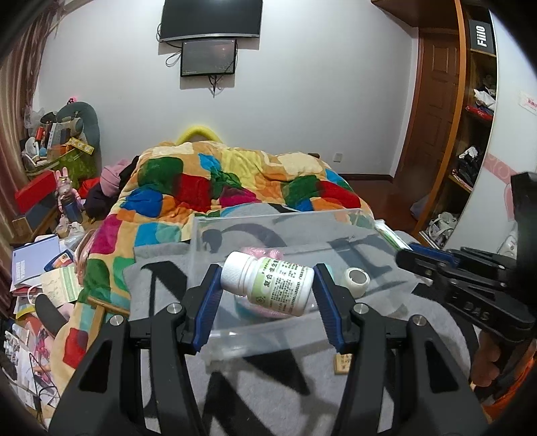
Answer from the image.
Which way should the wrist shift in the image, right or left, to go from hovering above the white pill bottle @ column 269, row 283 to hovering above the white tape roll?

Right.

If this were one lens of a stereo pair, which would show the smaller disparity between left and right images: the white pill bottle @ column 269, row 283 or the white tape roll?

The white tape roll.

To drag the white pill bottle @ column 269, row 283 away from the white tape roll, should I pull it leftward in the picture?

Yes.

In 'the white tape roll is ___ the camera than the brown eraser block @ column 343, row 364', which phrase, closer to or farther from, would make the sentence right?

Farther from.

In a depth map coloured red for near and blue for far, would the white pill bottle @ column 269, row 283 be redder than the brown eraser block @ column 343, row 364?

Yes.

